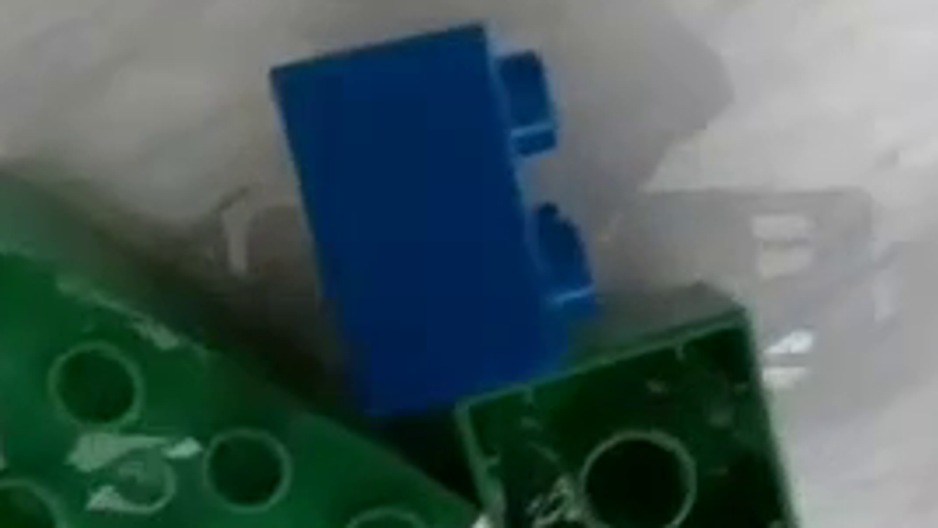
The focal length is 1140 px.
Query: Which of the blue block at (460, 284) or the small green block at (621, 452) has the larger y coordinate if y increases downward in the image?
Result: The small green block
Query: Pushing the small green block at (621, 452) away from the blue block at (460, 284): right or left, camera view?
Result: Right
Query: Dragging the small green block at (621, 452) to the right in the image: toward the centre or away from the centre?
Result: Away from the centre
